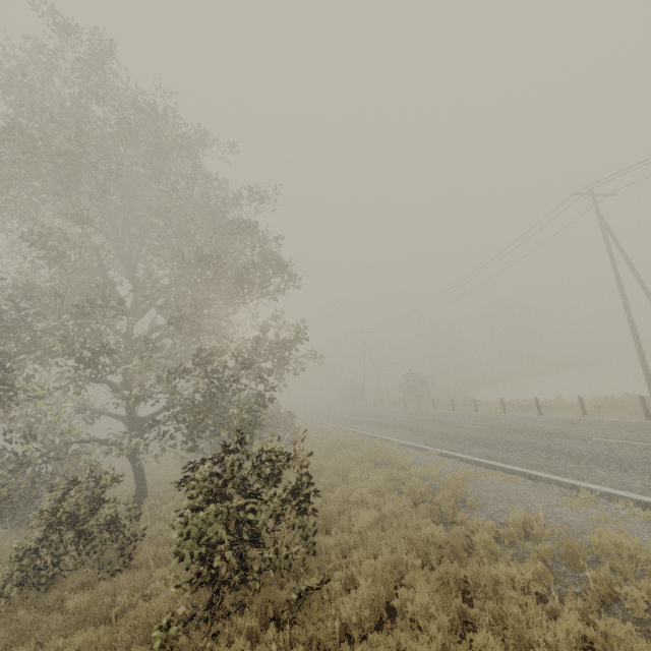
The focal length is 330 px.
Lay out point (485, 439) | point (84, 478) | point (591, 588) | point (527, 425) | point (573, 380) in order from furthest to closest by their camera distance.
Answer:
point (573, 380)
point (527, 425)
point (485, 439)
point (84, 478)
point (591, 588)

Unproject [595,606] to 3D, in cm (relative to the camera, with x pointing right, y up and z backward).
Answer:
(394, -410, -475)

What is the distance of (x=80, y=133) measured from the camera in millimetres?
10781

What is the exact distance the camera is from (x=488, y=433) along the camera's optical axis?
15.0m

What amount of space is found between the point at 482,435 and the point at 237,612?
12.5 metres

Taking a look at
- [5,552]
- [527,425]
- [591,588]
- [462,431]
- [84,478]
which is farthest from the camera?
[462,431]

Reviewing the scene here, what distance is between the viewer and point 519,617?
4328 mm

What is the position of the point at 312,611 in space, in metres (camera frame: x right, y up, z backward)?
(-0.21, -4.78, -5.43)

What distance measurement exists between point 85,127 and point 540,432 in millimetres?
20328

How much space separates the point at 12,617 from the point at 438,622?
26.2 feet

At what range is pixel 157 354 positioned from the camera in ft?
37.6

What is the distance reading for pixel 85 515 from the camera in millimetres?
8078

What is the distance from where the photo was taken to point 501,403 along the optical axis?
20812mm

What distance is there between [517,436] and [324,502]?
8556 millimetres

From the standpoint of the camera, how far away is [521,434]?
1378cm

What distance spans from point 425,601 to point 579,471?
7.05m

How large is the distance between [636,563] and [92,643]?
928 cm

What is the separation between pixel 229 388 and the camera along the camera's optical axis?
1097 centimetres

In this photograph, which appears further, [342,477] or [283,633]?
[342,477]

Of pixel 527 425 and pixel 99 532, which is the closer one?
pixel 99 532

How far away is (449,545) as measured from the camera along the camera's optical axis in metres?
6.39

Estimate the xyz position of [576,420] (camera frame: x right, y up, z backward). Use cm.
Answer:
(1146, -435, -1488)

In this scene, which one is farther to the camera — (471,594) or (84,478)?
(84,478)
